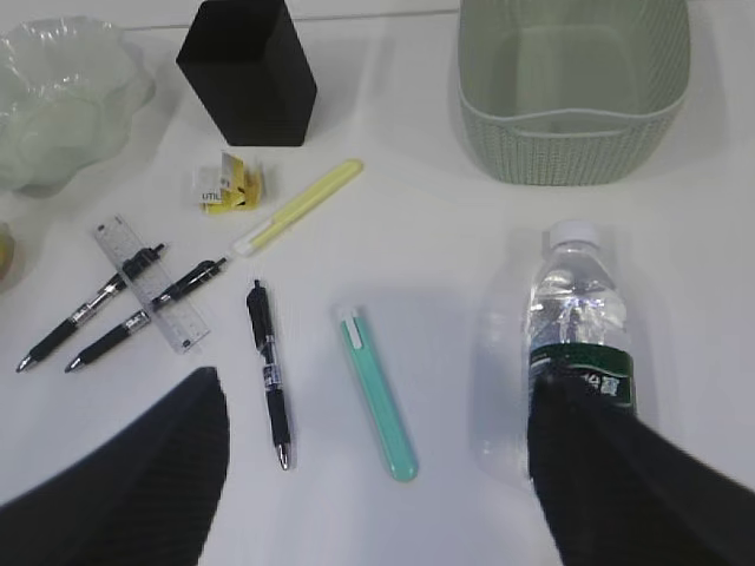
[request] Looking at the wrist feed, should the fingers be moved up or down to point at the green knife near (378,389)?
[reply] Down
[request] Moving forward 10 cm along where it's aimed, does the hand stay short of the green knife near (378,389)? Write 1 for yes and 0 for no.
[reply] 1
